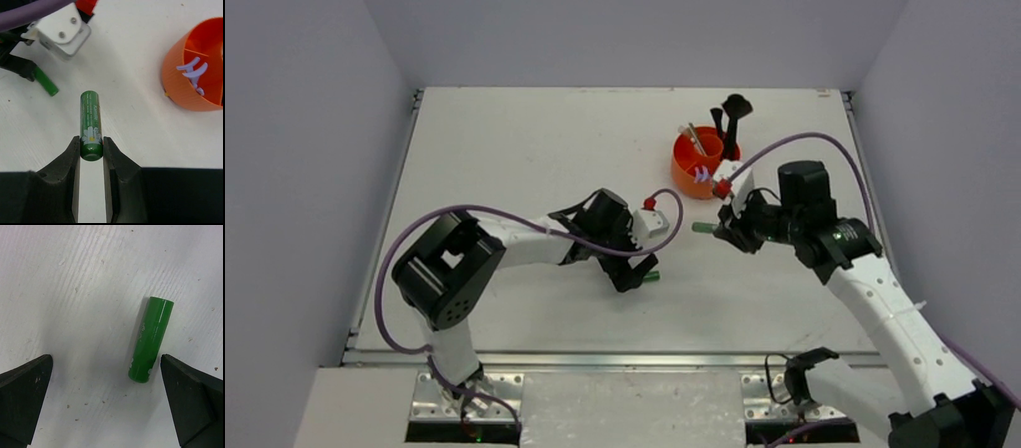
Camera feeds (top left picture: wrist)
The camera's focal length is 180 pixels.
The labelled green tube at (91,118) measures 17 millimeters across.
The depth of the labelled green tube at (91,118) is 147 millimeters.
